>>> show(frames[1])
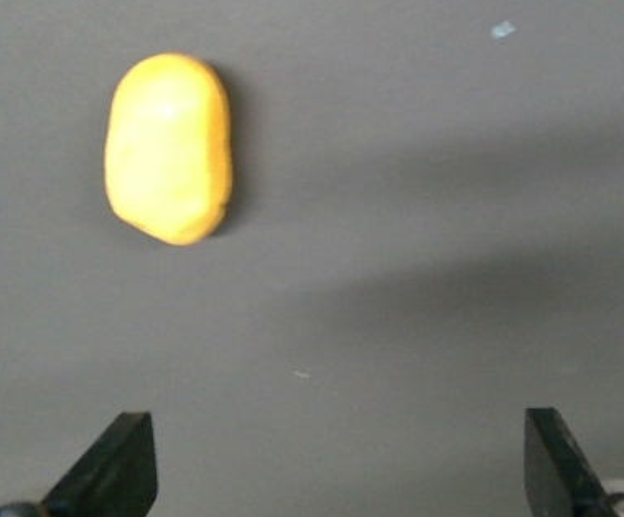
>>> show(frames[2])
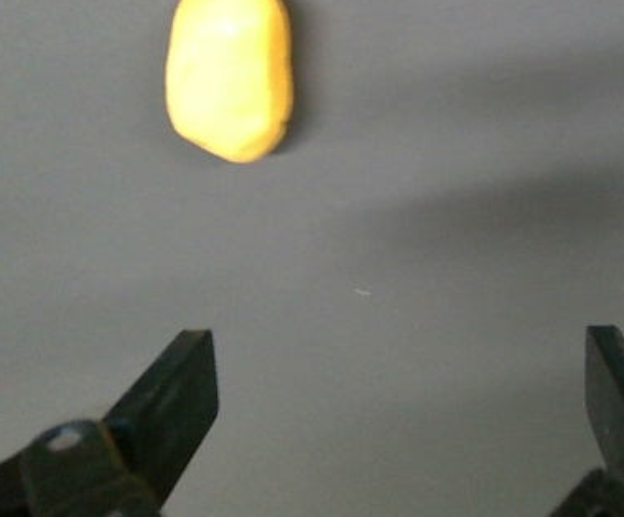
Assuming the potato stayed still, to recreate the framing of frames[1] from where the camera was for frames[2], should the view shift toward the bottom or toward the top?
Toward the top.
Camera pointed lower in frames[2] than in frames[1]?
Yes.
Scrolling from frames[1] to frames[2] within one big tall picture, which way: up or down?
Down.
